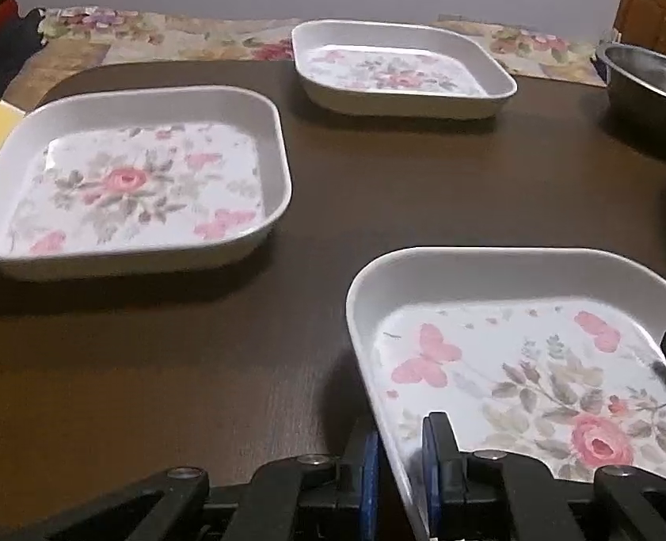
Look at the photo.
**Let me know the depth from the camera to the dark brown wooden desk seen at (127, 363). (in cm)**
19.8

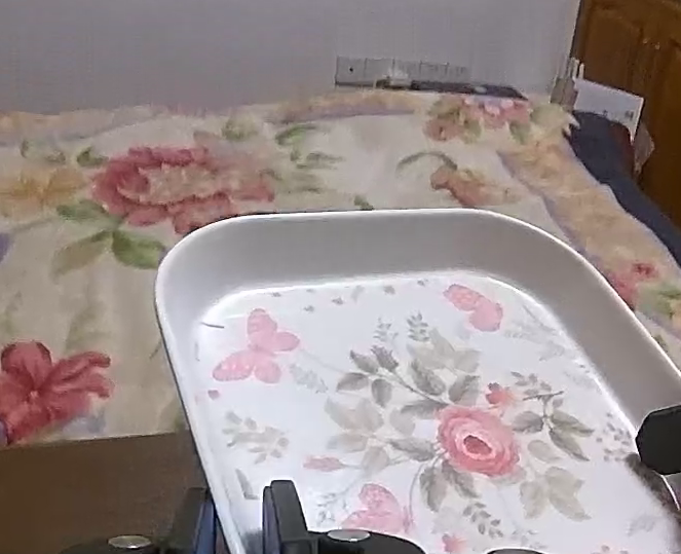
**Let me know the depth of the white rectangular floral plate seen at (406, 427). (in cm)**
20.3

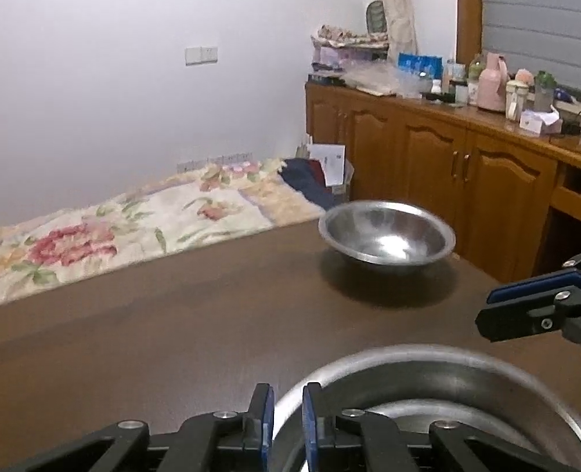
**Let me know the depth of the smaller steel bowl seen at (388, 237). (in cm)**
45.8

